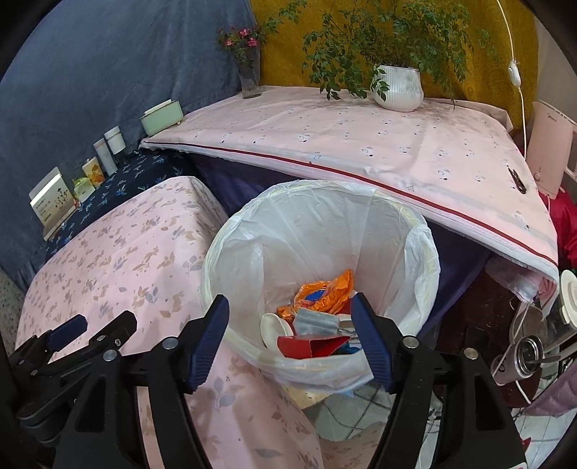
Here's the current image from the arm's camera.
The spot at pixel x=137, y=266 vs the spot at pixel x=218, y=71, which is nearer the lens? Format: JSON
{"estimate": "spot at pixel x=137, y=266"}
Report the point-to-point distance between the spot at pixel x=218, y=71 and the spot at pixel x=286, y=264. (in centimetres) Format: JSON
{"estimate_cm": 116.2}
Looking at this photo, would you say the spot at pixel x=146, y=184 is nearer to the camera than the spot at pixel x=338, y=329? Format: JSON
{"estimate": false}
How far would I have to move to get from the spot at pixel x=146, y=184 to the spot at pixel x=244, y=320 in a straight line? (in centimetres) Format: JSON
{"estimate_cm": 69.2}
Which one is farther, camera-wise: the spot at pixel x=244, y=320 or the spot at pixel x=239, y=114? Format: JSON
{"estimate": "spot at pixel x=239, y=114"}
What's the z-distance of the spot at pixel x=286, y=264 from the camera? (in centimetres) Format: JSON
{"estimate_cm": 36.9}
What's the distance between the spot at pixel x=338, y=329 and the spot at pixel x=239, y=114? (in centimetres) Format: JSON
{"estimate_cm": 70.9}
